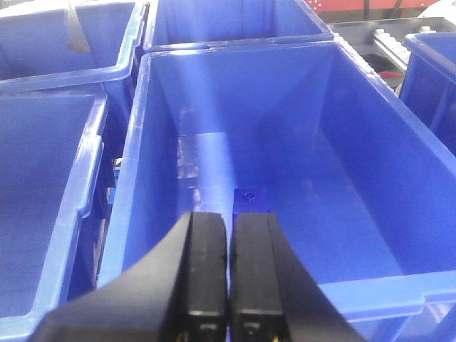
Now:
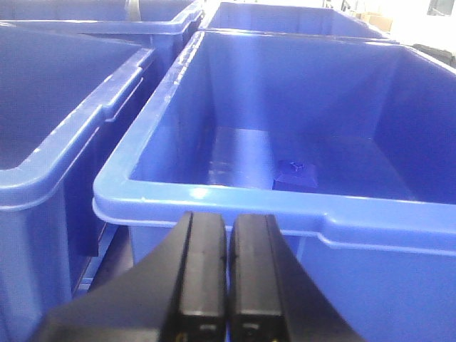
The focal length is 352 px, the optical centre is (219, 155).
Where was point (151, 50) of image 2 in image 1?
[104, 100]
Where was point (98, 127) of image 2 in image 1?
[79, 229]
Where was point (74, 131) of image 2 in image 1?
[62, 252]
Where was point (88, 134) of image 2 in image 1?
[73, 245]
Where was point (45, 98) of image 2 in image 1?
[14, 153]
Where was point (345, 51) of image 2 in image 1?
[284, 55]
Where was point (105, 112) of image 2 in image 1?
[81, 211]
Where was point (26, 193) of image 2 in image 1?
hidden
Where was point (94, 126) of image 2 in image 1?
[75, 231]
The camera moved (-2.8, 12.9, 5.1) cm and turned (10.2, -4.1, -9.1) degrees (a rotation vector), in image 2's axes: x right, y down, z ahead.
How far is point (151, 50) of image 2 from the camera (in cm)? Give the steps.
Match in image 1: (104, 100)
Lens distortion: small
Corrected for the turn = (104, 100) rotated by (-10.2, 4.1, 9.1) degrees = (138, 148)
Disparity in y = 148 - 50 = 98 px
Pixels from centre = 148 - 155 = -7 px
Depth = (focal length * move down - pixels from centre * move ahead) / disparity = (352 * 12.9 - (-7) * 5.1) / 98 = (4540.8 - (-35.7)) / 98 = 4576.5 / 98 = 46.7 cm
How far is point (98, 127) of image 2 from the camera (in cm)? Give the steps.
Match in image 1: (79, 229)
Lens distortion: small
Corrected for the turn = (79, 229) rotated by (-10.2, 4.1, 9.1) degrees = (86, 272)
Disparity in y = 272 - 127 = 145 px
Pixels from centre = 272 - 155 = 117 px
Depth = (focal length * move down - pixels from centre * move ahead) / disparity = (352 * 12.9 - 117 * 5.1) / 145 = (4540.8 - 596.7) / 145 = 3944.1 / 145 = 27.2 cm
